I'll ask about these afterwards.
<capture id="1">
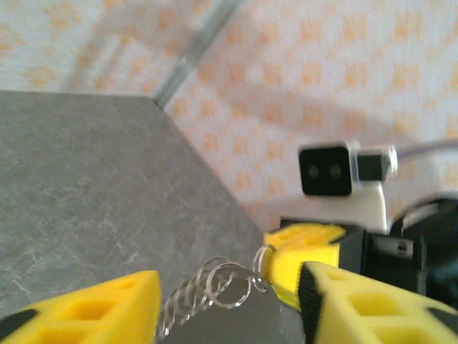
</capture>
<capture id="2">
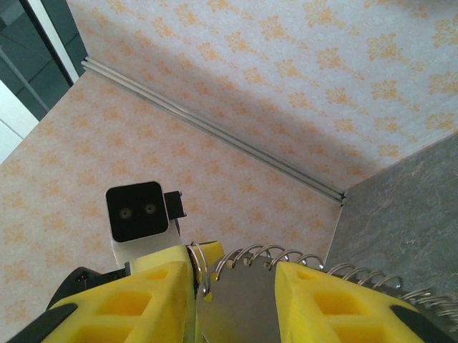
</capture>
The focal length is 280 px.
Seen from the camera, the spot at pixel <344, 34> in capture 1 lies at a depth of 23 in.
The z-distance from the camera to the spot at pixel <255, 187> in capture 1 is 30 in.
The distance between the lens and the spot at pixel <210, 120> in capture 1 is 31 in.
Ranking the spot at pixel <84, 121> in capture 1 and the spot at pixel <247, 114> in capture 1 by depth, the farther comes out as the spot at pixel <247, 114> in capture 1.
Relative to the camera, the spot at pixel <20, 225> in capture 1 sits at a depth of 14 in.
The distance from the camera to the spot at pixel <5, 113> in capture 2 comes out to 84 in.
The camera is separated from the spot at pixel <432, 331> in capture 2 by 2 in.
